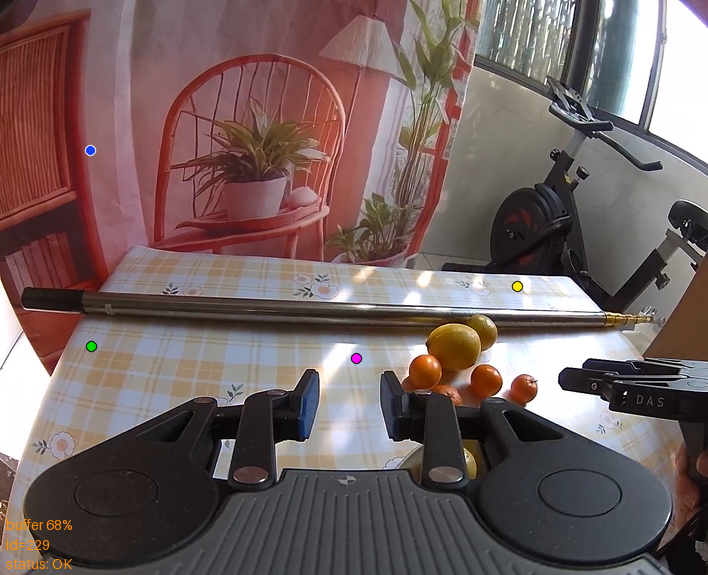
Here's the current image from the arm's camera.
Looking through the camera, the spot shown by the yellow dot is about fifty-eight centimetres away.
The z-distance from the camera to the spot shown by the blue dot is thirty-five centimetres.
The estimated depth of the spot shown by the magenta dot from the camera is thirty-seven centimetres.
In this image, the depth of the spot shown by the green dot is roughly thirty centimetres.
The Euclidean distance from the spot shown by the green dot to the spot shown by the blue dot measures thirty centimetres.
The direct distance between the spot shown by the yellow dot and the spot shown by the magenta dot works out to forty centimetres.
